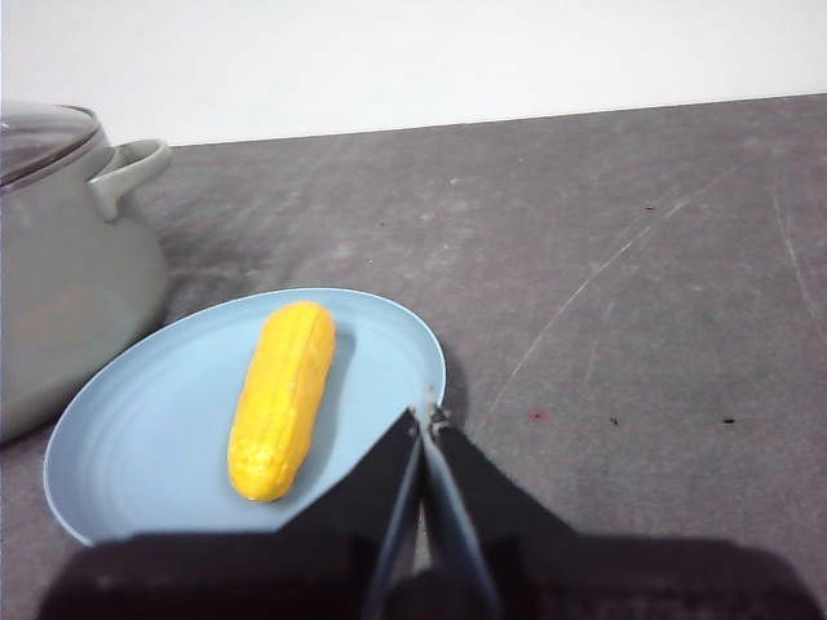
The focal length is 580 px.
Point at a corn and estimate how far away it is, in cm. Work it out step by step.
Location: (279, 399)
Edges: (243, 390), (317, 409)
Size in the image = sqrt((317 - 243)^2 + (409 - 390)^2) = 76 px
Physical size: about 3.7 cm
Distance = focal length * physical size / size in the image = 580 * 3.7 / 76 = 28.2 cm
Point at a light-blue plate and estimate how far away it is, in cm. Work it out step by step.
Location: (136, 452)
Edges: (75, 536), (384, 299)
Size in the image = sqrt((384 - 75)^2 + (536 - 299)^2) = 389 px
Physical size: about 19.9 cm
Distance = focal length * physical size / size in the image = 580 * 19.9 / 389 = 29.7 cm
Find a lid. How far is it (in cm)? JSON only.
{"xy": [61, 123], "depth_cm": 38.8}
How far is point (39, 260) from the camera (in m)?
0.297
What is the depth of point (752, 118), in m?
0.621
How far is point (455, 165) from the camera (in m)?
0.616
